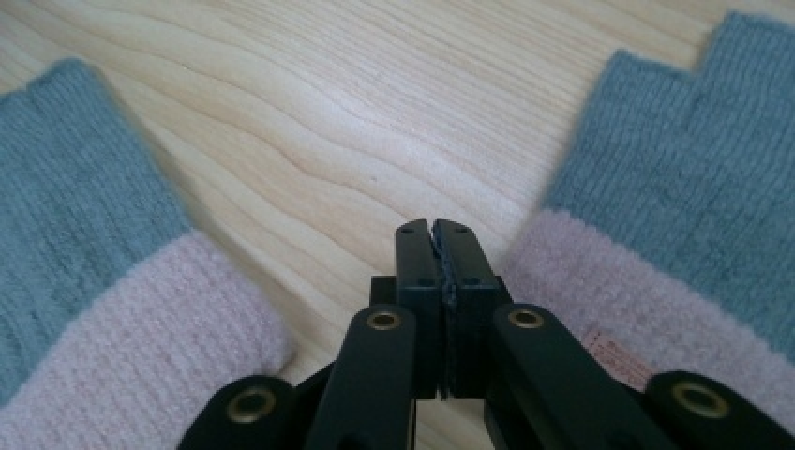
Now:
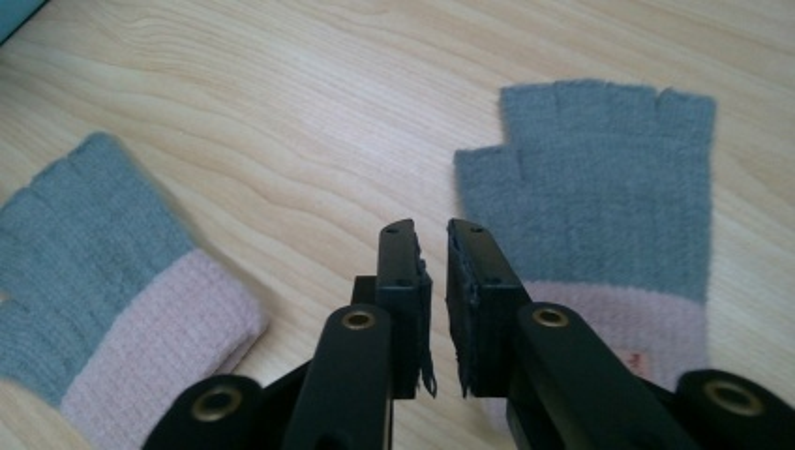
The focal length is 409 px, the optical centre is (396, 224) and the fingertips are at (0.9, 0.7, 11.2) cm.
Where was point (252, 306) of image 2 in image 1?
[272, 325]
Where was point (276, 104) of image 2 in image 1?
[318, 39]
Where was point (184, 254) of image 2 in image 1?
[177, 237]
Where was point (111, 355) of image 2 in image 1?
[54, 383]
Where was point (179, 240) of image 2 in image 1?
[170, 217]
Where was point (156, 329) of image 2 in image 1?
[125, 349]
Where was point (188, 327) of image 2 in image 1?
[173, 351]
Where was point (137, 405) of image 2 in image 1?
out of view
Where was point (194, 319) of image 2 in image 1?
[183, 340]
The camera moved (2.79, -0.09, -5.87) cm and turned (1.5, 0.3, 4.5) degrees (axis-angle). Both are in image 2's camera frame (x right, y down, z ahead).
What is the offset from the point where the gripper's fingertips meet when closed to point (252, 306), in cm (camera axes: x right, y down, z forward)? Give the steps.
In image 1: (272, 325)
Lens distortion: small
Without the rotation = (272, 325) rotated by (-1.5, -0.3, -4.5) degrees = (278, 346)
Shift in y = 346 - 306 = 40 px
Pixels from centre = 346 - 224 = 122 px
Depth = (focal length * move down - pixels from centre * move ahead) / shift = (409 * (-0.09) - 122 * (-5.87)) / 40 = (-36.81 - (-716.14)) / 40 = 679.33 / 40 = 17.0 cm
Right of the camera = (x - centre x) * depth / focal length = (252 - 396) * 17.0 / 409 = -6.0 cm
Down from the camera = (y - centre y) * depth / focal length = (306 - 224) * 17.0 / 409 = 3.4 cm
From the fingertips = (right, down, depth) - fingertips = (-6.0, 3.4, 17.0) - (0.9, 0.7, 11.2) = (-6.9, 2.7, 5.8) cm
Between the fingers? no
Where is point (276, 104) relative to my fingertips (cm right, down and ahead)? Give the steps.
In image 1: (318, 39)
Lens distortion: small
Without the rotation = (318, 39) rotated by (-1.5, -0.3, -4.5) degrees = (303, 58)
Shift in y = 58 - 104 = -46 px
Pixels from centre = 58 - 224 = -166 px
Depth = (focal length * move down - pixels from centre * move ahead) / shift = (409 * (-0.09) - (-166) * (-5.87)) / (-46) = (-36.81 - 974.42) / (-46) = -1011.23 / (-46) = 22.0 cm
Right of the camera = (x - centre x) * depth / focal length = (276 - 396) * 22.0 / 409 = -6.5 cm
Down from the camera = (y - centre y) * depth / focal length = (104 - 224) * 22.0 / 409 = -6.5 cm
From the fingertips = (right, down, depth) - fingertips = (-6.5, -6.5, 22.0) - (0.9, 0.7, 11.2) = (-7.4, -7.2, 10.8) cm
Between the fingers? no
